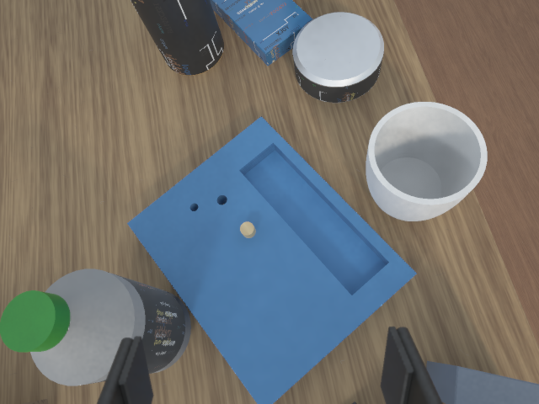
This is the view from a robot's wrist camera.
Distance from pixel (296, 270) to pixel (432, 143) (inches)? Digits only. 6.2
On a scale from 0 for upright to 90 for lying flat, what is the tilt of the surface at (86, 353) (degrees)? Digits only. 34
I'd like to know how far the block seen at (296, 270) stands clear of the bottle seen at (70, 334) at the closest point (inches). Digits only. 0.2
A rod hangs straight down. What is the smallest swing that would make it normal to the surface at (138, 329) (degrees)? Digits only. 90
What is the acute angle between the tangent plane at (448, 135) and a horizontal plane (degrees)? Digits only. 86
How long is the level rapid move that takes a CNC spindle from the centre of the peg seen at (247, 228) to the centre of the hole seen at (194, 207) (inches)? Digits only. 2.2
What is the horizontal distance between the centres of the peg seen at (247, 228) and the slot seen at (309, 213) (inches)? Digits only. 2.1
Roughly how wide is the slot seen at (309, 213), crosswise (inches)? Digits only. 1.6
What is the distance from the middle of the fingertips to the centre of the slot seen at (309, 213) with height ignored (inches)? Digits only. 4.3
